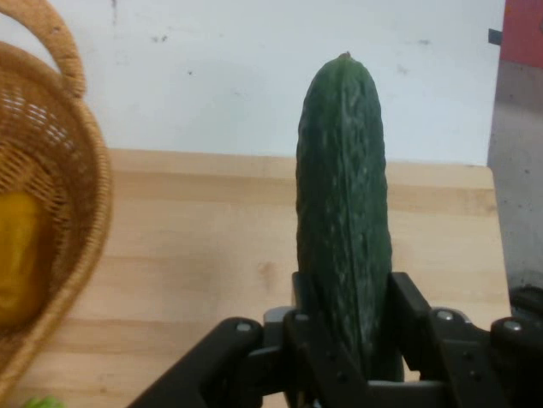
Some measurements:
(1) How much distance separates the camera from point (74,162)?
a: 38 centimeters
b: 13 centimeters
c: 18 centimeters
d: 26 centimeters
Solution: a
(2) Report the depth value at point (47,353).
a: 36 centimeters
b: 17 centimeters
Solution: a
(3) Estimate how far point (283,357) lies from point (199,99) in the physical scene.
a: 17 centimeters
b: 35 centimeters
Solution: b
(4) What is the depth value of point (56,121)?
a: 24 centimeters
b: 39 centimeters
Solution: b
(5) From where this photo was taken, how far away is point (283,357)?
a: 13 centimeters
b: 25 centimeters
c: 49 centimeters
Solution: a
(6) I'd like the distance from the camera to point (199,99).
a: 70 centimeters
b: 45 centimeters
Solution: b
(7) How much distance separates the camera from point (171,306)?
a: 78 centimeters
b: 38 centimeters
c: 161 centimeters
d: 333 centimeters
Solution: b
(8) Give me the range from the camera to point (204,15).
a: 10 centimeters
b: 28 centimeters
c: 17 centimeters
d: 48 centimeters
Solution: d
